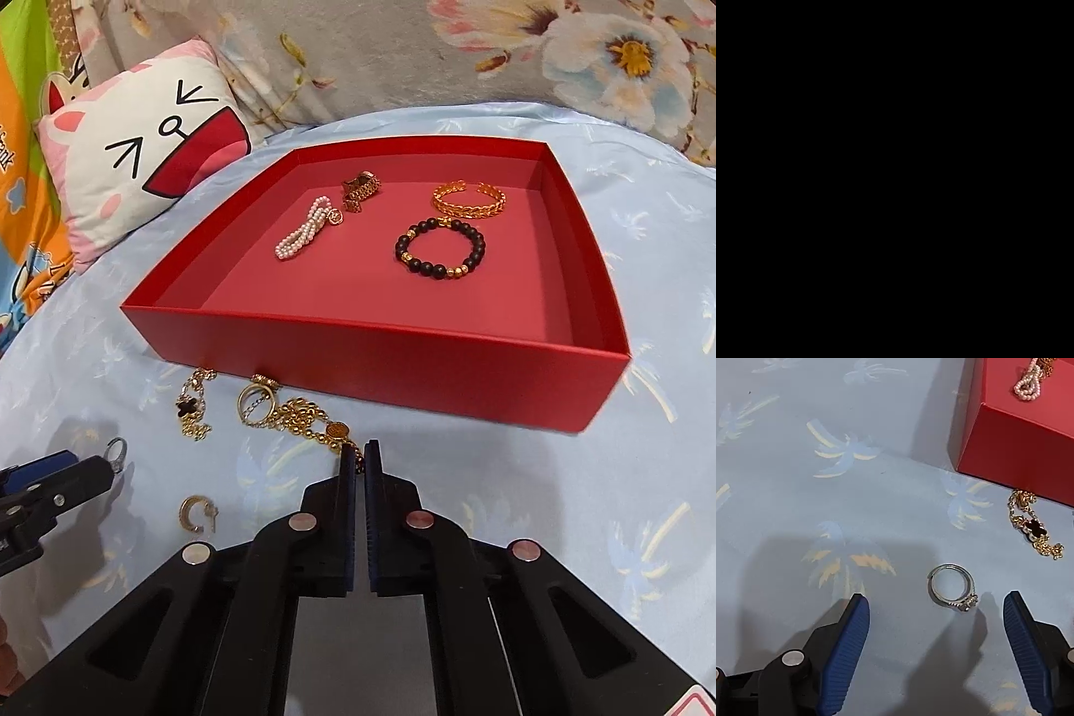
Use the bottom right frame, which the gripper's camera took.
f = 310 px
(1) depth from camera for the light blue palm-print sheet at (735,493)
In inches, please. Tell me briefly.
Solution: 6.0 inches from the camera.
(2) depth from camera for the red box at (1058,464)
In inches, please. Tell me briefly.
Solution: 5.7 inches from the camera.
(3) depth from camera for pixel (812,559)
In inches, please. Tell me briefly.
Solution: 5.5 inches from the camera.
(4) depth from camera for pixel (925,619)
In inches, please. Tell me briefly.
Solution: 5.2 inches from the camera.
